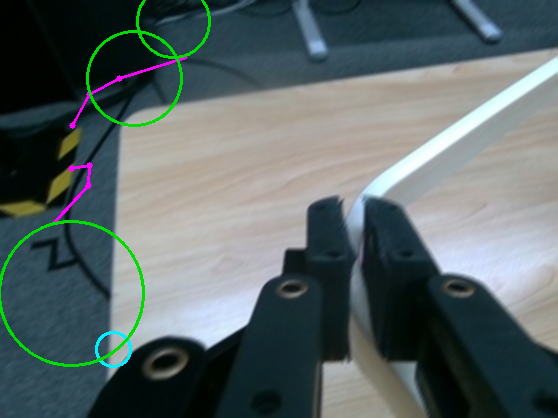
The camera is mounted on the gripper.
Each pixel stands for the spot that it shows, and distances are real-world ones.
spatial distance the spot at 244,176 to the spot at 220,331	12cm.
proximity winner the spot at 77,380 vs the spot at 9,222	The spot at 77,380.
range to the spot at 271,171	31cm.
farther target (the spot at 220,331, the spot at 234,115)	The spot at 234,115.
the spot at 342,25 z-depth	161cm.
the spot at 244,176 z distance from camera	31cm.
